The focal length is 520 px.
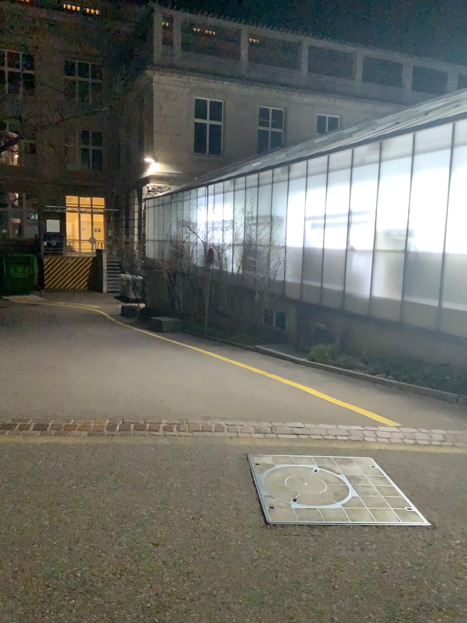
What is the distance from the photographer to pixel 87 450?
167 inches

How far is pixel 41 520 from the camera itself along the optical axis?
314 cm

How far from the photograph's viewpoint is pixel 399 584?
2.72 meters

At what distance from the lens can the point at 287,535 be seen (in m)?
3.12

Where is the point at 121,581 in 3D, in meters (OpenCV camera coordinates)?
(-0.56, 1.40, 2.62)

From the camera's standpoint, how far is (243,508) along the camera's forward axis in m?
3.42

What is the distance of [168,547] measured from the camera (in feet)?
9.63

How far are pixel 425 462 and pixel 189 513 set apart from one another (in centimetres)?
216

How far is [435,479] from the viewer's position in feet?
13.3

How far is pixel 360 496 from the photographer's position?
12.0 ft

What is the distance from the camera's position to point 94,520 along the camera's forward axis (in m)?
3.17

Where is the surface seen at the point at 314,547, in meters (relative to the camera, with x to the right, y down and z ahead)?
(0.47, 1.41, 3.00)

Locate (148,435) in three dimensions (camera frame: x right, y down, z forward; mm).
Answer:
(-750, 1167, 4602)

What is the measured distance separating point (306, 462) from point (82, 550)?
196 centimetres
